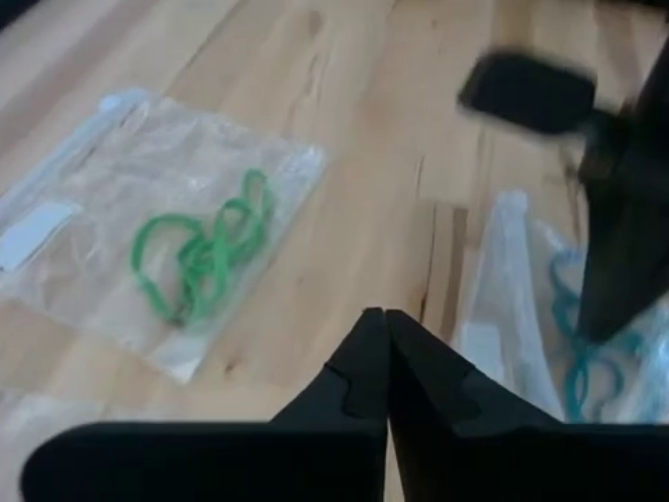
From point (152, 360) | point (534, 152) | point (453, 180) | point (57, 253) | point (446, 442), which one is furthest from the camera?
point (534, 152)

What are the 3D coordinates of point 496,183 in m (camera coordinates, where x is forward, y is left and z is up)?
(0.295, -0.107, 0.044)

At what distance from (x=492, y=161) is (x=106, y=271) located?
0.248 m

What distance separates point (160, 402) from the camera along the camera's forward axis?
0.661ft

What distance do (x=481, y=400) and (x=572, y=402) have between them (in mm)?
188

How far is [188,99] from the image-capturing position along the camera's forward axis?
31.6 cm

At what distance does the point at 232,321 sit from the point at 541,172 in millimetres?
226

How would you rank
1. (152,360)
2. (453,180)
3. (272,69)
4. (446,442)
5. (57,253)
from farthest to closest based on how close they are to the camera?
(272,69), (453,180), (57,253), (152,360), (446,442)

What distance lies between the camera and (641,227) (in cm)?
17.9

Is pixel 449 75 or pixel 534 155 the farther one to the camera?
pixel 449 75

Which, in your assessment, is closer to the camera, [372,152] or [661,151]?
[661,151]

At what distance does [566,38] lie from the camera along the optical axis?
0.404m

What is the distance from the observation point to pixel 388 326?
93 mm

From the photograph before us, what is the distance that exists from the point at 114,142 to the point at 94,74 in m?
0.075

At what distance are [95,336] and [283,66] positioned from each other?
236 millimetres

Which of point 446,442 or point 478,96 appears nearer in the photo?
point 446,442

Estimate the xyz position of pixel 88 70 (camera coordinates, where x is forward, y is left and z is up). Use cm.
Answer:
(32.6, 17.6, 12.9)

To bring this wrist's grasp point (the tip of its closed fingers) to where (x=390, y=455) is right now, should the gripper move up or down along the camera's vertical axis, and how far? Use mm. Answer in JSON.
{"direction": "down", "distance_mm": 69}

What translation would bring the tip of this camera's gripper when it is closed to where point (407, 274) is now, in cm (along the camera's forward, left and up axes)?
(14.1, -2.8, 0.7)

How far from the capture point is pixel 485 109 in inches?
6.61

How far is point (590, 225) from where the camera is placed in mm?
202

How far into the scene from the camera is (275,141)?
299mm

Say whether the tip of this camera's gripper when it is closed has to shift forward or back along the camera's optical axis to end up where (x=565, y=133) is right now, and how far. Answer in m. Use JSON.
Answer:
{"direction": "forward", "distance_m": 0.059}

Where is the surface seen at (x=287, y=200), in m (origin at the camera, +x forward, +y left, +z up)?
(0.272, 0.028, 0.030)

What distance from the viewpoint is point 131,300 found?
228mm

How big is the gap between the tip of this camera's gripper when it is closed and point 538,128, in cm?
10.8

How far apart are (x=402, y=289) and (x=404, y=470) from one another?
0.541 ft
